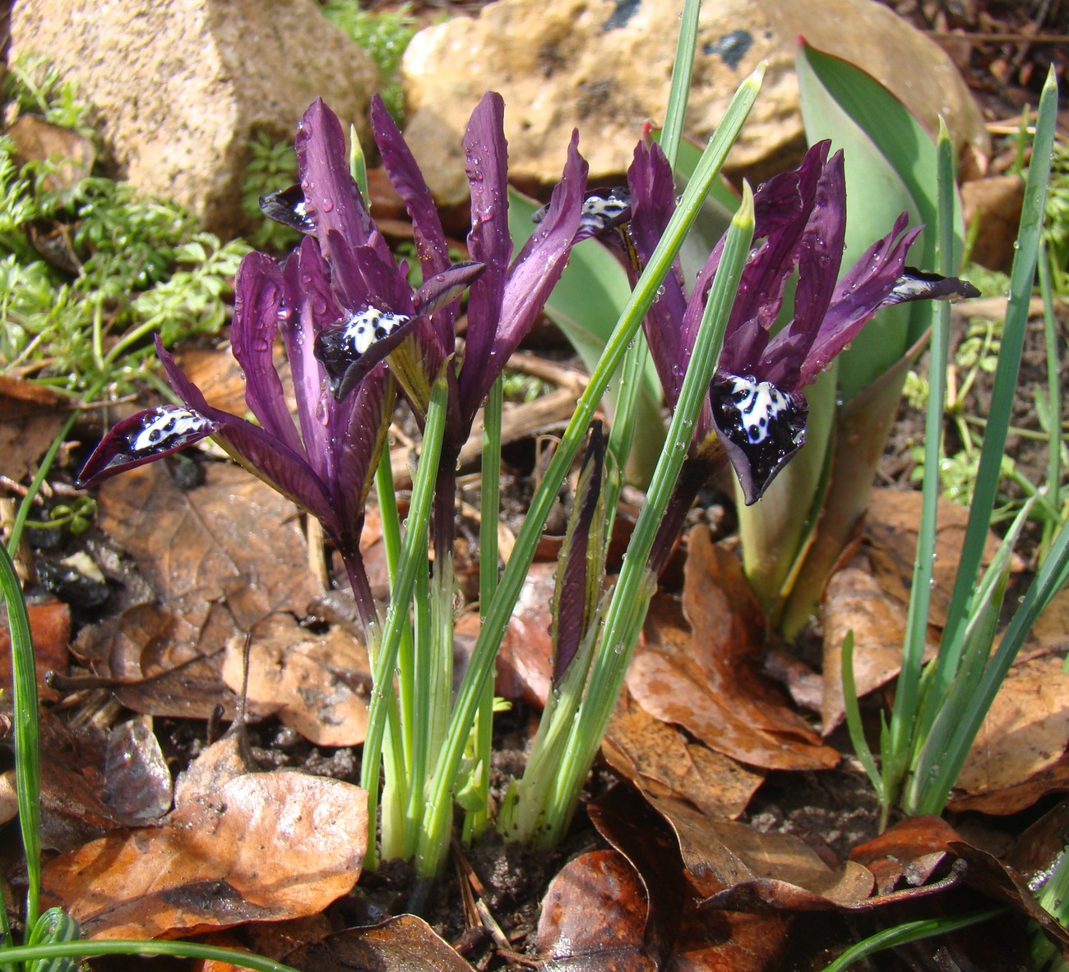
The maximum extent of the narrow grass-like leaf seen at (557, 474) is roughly 5 inches.
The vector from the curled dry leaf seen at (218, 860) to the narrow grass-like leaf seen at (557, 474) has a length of 3 inches.
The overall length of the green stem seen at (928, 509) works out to 5 inches.
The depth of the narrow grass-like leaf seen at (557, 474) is 8 inches.
